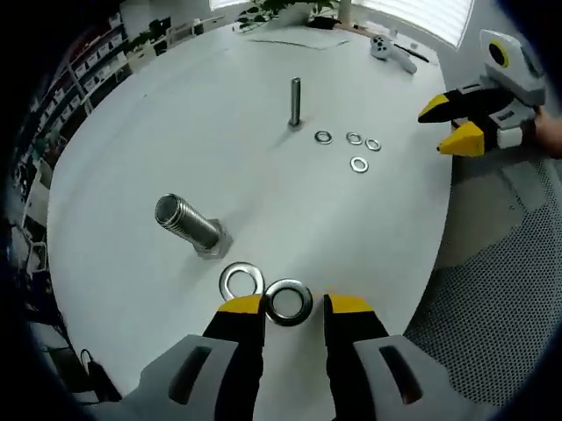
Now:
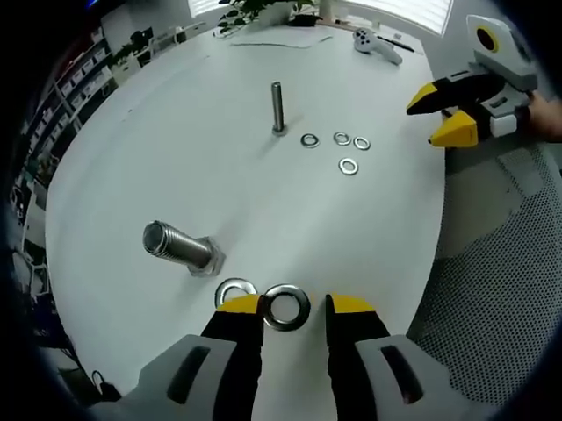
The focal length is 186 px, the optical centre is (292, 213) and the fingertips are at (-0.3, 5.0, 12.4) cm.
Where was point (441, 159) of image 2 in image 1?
[448, 166]
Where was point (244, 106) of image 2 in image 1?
[261, 100]
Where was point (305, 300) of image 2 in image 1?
[308, 296]
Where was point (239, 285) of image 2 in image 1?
[245, 269]
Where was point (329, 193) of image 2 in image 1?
[339, 189]
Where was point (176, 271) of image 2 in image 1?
[183, 250]
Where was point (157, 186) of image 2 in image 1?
[170, 167]
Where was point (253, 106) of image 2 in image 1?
[269, 100]
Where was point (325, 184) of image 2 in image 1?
[335, 181]
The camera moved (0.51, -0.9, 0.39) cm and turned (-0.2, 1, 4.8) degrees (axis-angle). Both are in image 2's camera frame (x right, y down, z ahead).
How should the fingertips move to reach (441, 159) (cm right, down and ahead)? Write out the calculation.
Match in image 1: (448, 166)
Lens distortion: too large to triangulate
Depth ≈ 17.6 cm
Right of the camera ≈ 19.4 cm
Down from the camera ≈ -7.0 cm
Offset = (right, down, depth) − fingertips = (19.4, -7.0, 17.6) − (-0.3, 5.0, 12.4) = (19.7, -12.0, 5.2) cm
Between the fingers? no
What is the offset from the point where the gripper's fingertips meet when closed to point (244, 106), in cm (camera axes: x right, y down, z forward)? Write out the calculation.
Match in image 1: (261, 100)
Lens distortion: too large to triangulate
Depth ≈ 21.1 cm
Right of the camera ≈ -6.3 cm
Down from the camera ≈ -14.1 cm
Offset = (right, down, depth) − fingertips = (-6.3, -14.1, 21.1) − (-0.3, 5.0, 12.4) = (-6.0, -19.1, 8.7) cm
Between the fingers? no
